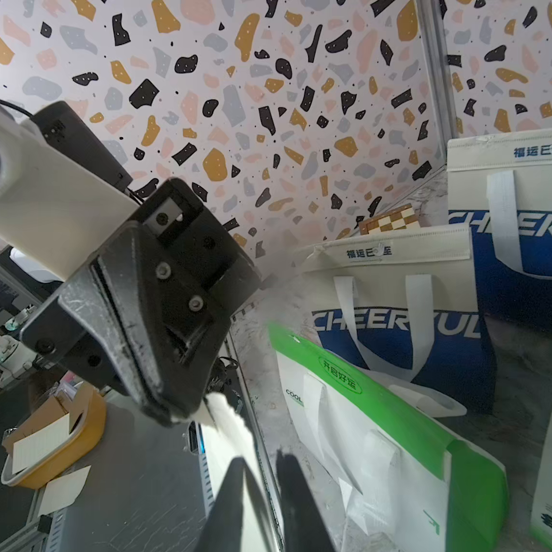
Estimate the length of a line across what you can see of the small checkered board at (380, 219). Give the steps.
Actual size ≈ 11.9 cm
Endpoints: (361, 222), (416, 215)
Size in the image = √((416 - 361)² + (222 - 215)²) = 55 px
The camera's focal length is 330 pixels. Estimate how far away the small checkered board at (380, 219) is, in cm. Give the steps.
Distance from the camera = focal length · actual size / size in the image = 330 · 11.9 / 55 = 71.4 cm
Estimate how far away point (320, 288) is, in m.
0.416
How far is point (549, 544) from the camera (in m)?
0.315
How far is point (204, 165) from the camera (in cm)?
72.6
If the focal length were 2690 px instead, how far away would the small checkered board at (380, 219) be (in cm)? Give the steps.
Distance from the camera = focal length · actual size / size in the image = 2690 · 11.9 / 55 = 582.0 cm
